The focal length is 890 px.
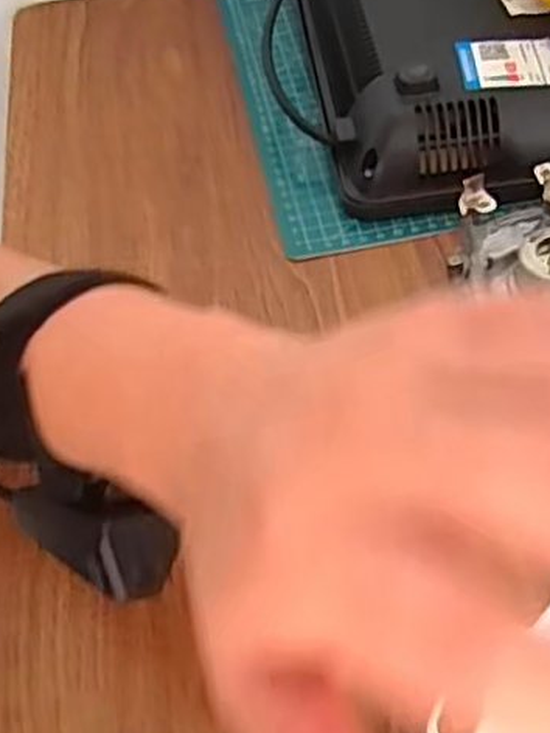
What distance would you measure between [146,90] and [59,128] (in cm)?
6.2

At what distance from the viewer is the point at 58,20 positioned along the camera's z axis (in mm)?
637

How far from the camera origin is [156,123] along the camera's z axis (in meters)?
0.565

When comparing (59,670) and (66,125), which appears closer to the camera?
(59,670)

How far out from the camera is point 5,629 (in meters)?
0.384

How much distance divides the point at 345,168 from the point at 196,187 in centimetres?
9.6

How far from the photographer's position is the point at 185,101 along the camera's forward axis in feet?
1.878

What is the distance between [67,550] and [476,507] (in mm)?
214

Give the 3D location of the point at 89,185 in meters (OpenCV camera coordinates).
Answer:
(-0.112, -0.111, 0.548)

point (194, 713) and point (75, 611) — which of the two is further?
point (75, 611)

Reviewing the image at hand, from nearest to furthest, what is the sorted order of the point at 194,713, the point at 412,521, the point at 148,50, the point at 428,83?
the point at 412,521, the point at 194,713, the point at 428,83, the point at 148,50

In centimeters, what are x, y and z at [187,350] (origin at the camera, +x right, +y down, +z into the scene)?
(-2.4, -0.5, 25.4)

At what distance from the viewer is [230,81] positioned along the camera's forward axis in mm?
578

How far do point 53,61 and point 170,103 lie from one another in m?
0.096

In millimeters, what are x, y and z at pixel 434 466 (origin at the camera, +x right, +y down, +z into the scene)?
(27, 17, 153)

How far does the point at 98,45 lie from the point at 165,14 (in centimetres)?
5.5

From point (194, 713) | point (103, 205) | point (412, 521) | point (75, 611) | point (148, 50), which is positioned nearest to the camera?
point (412, 521)

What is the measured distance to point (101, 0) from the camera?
0.649 metres

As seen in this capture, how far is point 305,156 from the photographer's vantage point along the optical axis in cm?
53.9

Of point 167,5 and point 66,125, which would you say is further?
point 167,5

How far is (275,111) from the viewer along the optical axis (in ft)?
1.847

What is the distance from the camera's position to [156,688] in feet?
1.193

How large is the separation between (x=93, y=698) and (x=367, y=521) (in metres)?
0.247
